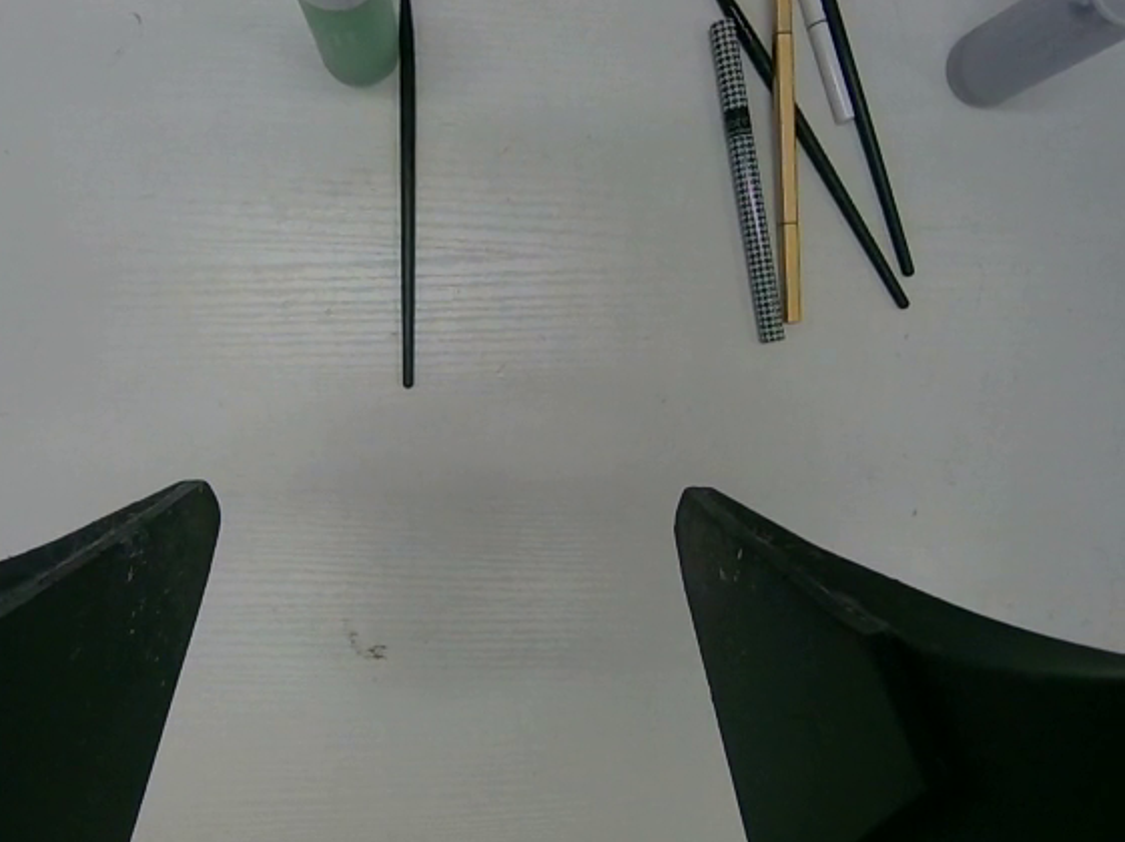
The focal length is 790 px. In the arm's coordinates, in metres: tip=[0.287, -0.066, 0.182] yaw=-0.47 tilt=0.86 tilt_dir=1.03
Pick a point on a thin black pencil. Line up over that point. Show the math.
Thin black pencil: at (761, 61)
Spot straight below the gripper: (432, 440)
Gap right in the image ≈ 0.130 m
Gap up in the image ≈ 0.152 m
Image right, in the arm's axes = (cos(yaw), sin(yaw)) = (cos(-0.47), sin(-0.47)) = (0.892, -0.453)
Image up, in the arm's axes = (-sin(yaw), cos(yaw)) = (0.453, 0.892)
Move = gap right × image right + gap up × image up = 0.130 × (0.892, -0.453) + 0.152 × (0.453, 0.892) = (0.185, 0.077) m
Target = tip + move = (0.287, -0.066) + (0.185, 0.077) = (0.472, 0.011) m
Length of the move = √(0.185² + 0.077²) = 0.200 m
Already lined up (within 0.02 m)? 0.200 ≥ 0.02, so no
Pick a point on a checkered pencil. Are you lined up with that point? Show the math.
Checkered pencil: at (748, 187)
Spot straight below the gripper: (432, 440)
Gap right in the image ≈ 0.125 m
Gap up in the image ≈ 0.101 m
Image right, in the arm's axes = (cos(yaw), sin(yaw)) = (cos(-0.47), sin(-0.47)) = (0.892, -0.453)
Image up, in the arm's axes = (-sin(yaw), cos(yaw)) = (0.453, 0.892)
Move = gap right × image right + gap up × image up = 0.125 × (0.892, -0.453) + 0.101 × (0.453, 0.892) = (0.157, 0.033) m
Target = tip + move = (0.287, -0.066) + (0.157, 0.033) = (0.444, -0.033) m
Length of the move = √(0.157² + 0.033²) = 0.160 m
Lined up (within 0.02 m)? 0.160 ≥ 0.02, so no
